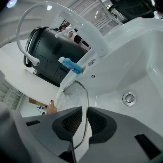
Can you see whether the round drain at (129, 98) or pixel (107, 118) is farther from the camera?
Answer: round drain at (129, 98)
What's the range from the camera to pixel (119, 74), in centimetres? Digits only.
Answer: 15.7
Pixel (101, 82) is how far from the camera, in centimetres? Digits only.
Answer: 20.5
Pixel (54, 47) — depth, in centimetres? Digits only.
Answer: 38.0
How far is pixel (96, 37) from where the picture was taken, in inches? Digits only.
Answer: 4.2
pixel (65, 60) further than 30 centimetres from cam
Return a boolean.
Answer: false
